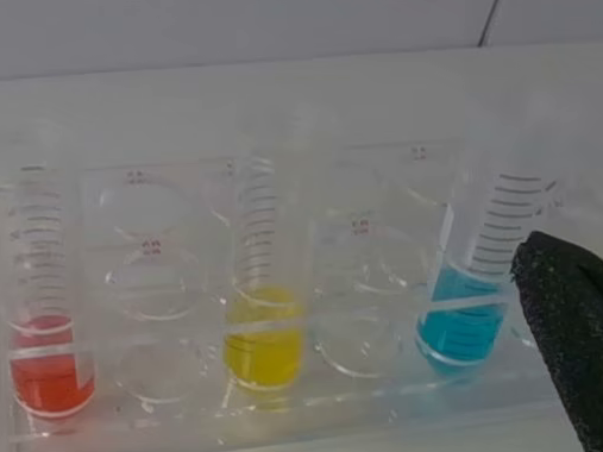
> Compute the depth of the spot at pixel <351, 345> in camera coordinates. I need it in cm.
32.6 cm
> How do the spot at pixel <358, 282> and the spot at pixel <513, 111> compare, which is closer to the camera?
The spot at pixel <358, 282>
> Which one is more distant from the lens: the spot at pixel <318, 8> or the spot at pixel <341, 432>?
The spot at pixel <318, 8>
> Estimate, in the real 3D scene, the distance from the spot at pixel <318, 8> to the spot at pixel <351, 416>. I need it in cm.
25.7 cm
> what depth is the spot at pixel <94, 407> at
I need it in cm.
28.1 cm
